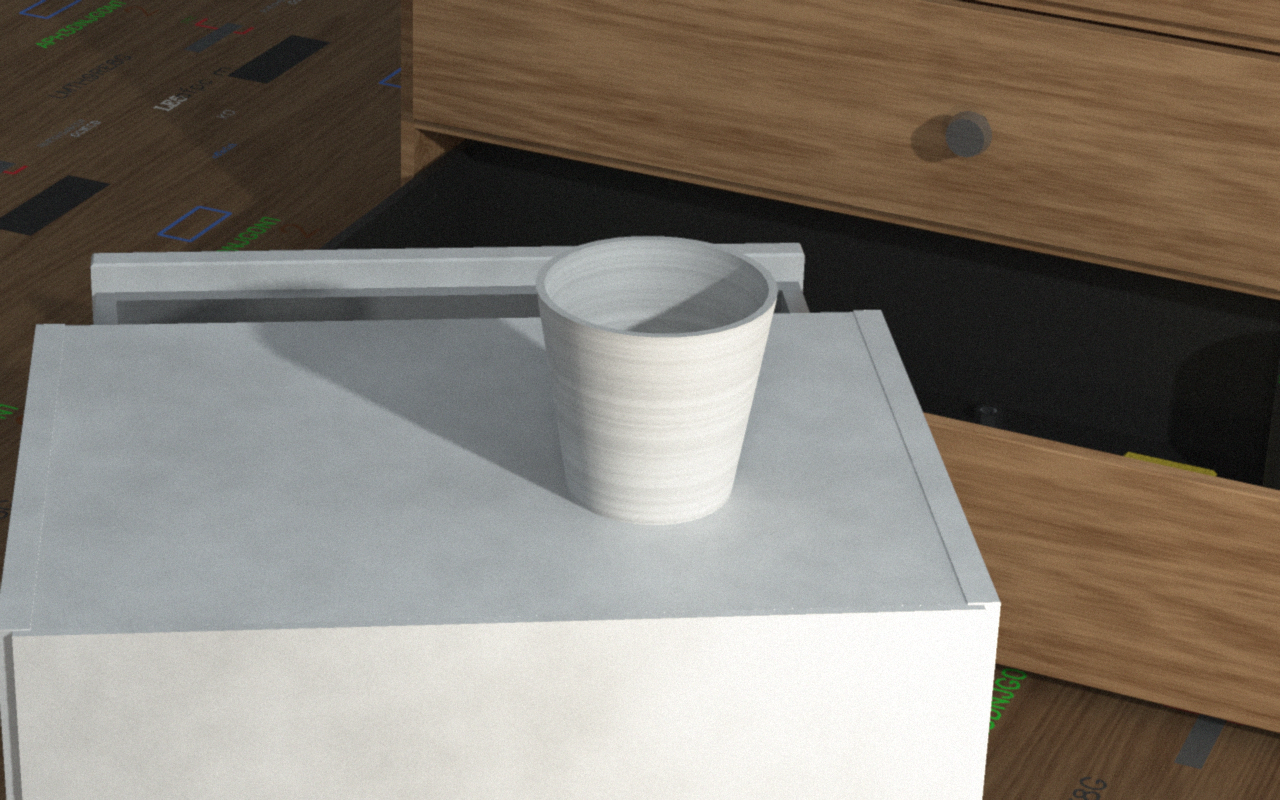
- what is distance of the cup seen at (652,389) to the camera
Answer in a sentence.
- The camera sees the cup seen at (652,389) at a depth of 1.06 meters.
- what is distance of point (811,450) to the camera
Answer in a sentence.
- The camera sees point (811,450) at a depth of 1.14 meters.
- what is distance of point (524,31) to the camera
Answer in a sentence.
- The camera sees point (524,31) at a depth of 2.04 meters.
